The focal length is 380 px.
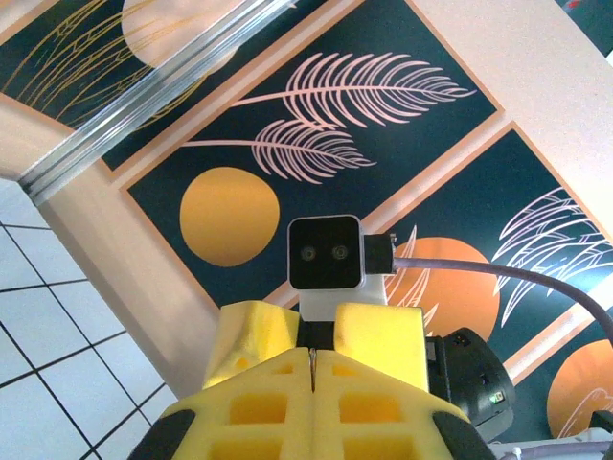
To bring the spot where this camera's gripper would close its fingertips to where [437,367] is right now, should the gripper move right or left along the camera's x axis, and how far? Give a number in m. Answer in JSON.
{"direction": "right", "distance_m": 0.063}

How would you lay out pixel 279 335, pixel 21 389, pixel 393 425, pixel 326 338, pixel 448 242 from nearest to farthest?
pixel 393 425
pixel 279 335
pixel 326 338
pixel 21 389
pixel 448 242

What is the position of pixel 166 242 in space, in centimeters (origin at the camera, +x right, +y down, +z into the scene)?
(-24.8, 1.9, 67.6)

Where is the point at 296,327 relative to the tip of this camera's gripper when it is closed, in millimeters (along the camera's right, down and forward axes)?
(-5, 8, 75)

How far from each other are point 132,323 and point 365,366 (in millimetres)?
672

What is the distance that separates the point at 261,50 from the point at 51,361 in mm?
582

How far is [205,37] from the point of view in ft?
2.168

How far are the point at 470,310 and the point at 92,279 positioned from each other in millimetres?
658

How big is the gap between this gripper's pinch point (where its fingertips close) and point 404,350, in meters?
0.040

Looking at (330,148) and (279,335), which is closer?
(279,335)

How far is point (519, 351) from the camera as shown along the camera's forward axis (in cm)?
65.8

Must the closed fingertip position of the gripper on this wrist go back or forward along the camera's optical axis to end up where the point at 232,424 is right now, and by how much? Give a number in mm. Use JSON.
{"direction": "back", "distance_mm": 28}

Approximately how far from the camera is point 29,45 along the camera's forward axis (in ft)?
1.511

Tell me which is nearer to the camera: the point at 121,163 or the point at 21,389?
the point at 21,389

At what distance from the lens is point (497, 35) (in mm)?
678

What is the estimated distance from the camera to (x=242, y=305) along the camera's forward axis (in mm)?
128

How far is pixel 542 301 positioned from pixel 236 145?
0.609 m

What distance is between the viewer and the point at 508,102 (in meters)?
0.673

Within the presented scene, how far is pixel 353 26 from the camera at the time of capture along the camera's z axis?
685mm

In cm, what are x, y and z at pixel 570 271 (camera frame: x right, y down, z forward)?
(46.8, 7.0, 66.1)

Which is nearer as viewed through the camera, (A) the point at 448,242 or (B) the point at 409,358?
(B) the point at 409,358

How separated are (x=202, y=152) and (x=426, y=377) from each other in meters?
0.633

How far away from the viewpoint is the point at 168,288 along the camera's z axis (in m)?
0.672

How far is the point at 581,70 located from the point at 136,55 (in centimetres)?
76.7

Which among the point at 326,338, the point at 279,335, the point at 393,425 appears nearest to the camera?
the point at 393,425

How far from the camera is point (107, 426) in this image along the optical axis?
16.44 inches

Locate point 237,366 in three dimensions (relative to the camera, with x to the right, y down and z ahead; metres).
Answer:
(-0.022, 0.043, 0.120)
